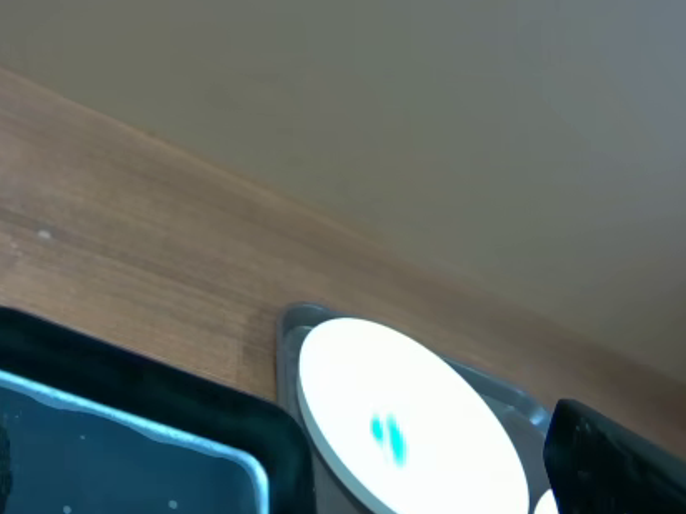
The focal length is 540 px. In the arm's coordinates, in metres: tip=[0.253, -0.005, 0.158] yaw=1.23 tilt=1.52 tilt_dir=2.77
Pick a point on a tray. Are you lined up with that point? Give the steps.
Tray: at (337, 503)
Spot straight below the gripper: below the picture
Error right in the picture ≈ 0.131 m
Error up in the picture ≈ 0.129 m
Picture right, in the arm's axes = (cos(yaw), sin(yaw)) = (cos(1.23), sin(1.23)) = (0.334, 0.942)
Picture up, in the arm's axes = (-sin(yaw), cos(yaw)) = (-0.942, 0.334)
Move = error right × picture right + error up × picture up = 0.131 × (0.334, 0.942) + 0.129 × (-0.942, 0.334) = (-0.078, 0.166) m
Target = tip + move = (0.253, -0.005) + (-0.078, 0.166) = (0.175, 0.161) m
Length of the move = √((-0.078)² + 0.166²) = 0.183 m
Lined up (within 0.02 m)? 0.183 ≥ 0.02, so no
